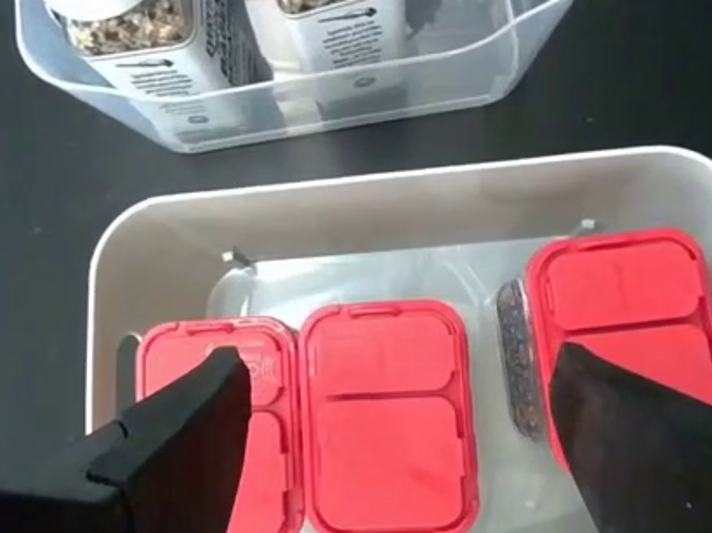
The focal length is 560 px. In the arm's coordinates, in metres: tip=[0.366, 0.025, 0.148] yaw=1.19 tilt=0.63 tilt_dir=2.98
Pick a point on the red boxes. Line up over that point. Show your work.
Red boxes: at (384, 421)
Where the gripper would land: (411, 391)
Gap right in the image: about -0.007 m
Gap up in the image: about -0.008 m
Image right, in the arm's axes = (cos(yaw), sin(yaw)) = (cos(1.19), sin(1.19)) = (0.372, 0.928)
Image up, in the arm's axes = (-sin(yaw), cos(yaw)) = (-0.928, 0.372)
Move = gap right * image right + gap up * image up = -0.007 * (0.372, 0.928) + (-0.008) * (-0.928, 0.372) = (0.005, -0.009) m
New position = tip + move = (0.366, 0.025) + (0.005, -0.009) = (0.371, 0.016) m
Distance to move = sqrt(0.005^2 + (-0.009)^2) = 0.010 m
Lined up to begin with (within 0.02 m)? 0.010 < 0.02, so yes
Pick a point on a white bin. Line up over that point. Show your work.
White bin: at (429, 190)
Where the gripper would land: (411, 391)
Gap right in the image: about 0.007 m
Gap up in the image: about 0.063 m
Image right, in the arm's axes = (cos(yaw), sin(yaw)) = (cos(1.19), sin(1.19)) = (0.372, 0.928)
Image up, in the arm's axes = (-sin(yaw), cos(yaw)) = (-0.928, 0.372)
Move = gap right * image right + gap up * image up = 0.007 * (0.372, 0.928) + 0.063 * (-0.928, 0.372) = (-0.056, 0.030) m
New position = tip + move = (0.366, 0.025) + (-0.056, 0.030) = (0.310, 0.055) m
Distance to move = sqrt((-0.056)^2 + 0.030^2) = 0.064 m
Lined up to begin with (within 0.02 m)? 0.064 >= 0.02, so no
